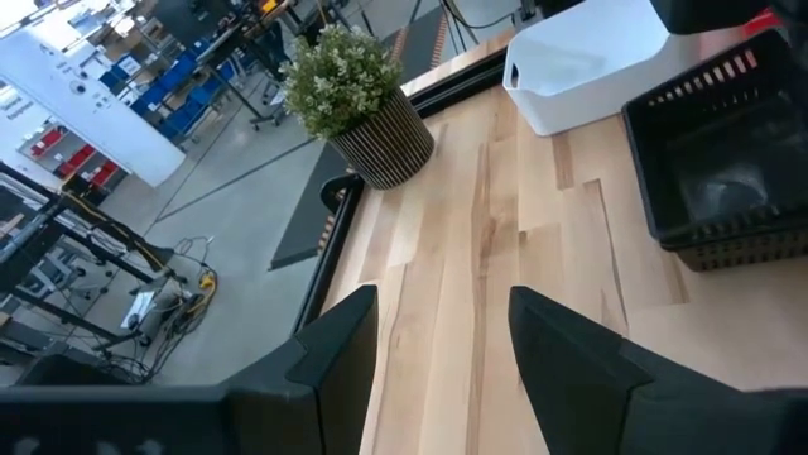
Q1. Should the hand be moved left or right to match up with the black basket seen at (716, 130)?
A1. right

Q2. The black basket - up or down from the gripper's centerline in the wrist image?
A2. up

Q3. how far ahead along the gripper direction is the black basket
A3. ~27.9cm

